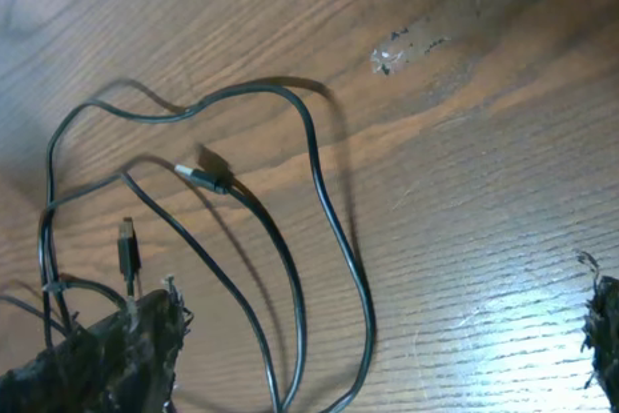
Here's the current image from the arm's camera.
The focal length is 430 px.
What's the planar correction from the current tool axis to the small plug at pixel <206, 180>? left by 3.9 inches, down by 1.6 inches
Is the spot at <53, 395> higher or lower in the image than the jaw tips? lower
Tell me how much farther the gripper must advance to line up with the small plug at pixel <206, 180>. about 6.3 inches
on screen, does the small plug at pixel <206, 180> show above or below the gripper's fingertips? above
